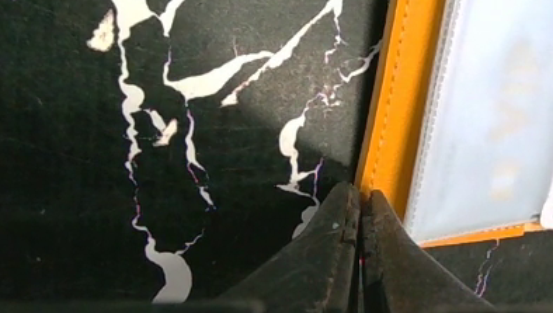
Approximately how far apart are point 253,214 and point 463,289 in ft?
0.23

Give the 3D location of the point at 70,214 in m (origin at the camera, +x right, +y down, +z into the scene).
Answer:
(-0.041, 0.011, 0.130)

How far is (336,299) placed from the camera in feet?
0.29

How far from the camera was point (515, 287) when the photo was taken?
183 mm

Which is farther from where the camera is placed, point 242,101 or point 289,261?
point 242,101

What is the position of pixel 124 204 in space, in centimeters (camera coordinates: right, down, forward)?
(-3.1, 1.0, 13.3)

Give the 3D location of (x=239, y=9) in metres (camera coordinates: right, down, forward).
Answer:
(-0.007, -0.030, 0.125)

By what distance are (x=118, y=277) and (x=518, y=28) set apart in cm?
10.7

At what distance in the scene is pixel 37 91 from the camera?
12.0cm

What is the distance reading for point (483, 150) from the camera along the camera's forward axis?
14.8 cm

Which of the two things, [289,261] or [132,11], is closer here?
[289,261]

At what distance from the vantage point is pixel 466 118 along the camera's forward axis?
0.465ft

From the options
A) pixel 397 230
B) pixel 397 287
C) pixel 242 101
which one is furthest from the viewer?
pixel 242 101

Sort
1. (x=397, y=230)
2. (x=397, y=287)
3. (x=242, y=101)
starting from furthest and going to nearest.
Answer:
(x=242, y=101), (x=397, y=230), (x=397, y=287)

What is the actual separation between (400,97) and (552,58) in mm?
43

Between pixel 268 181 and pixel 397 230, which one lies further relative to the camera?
pixel 268 181

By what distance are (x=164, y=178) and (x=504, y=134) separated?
83mm

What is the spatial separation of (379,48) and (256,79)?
30 mm

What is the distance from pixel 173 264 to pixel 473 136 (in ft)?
0.25

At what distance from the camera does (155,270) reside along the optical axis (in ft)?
0.46

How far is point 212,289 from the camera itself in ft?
0.48

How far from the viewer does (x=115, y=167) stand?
0.13m

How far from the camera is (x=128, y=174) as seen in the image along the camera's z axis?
0.430ft
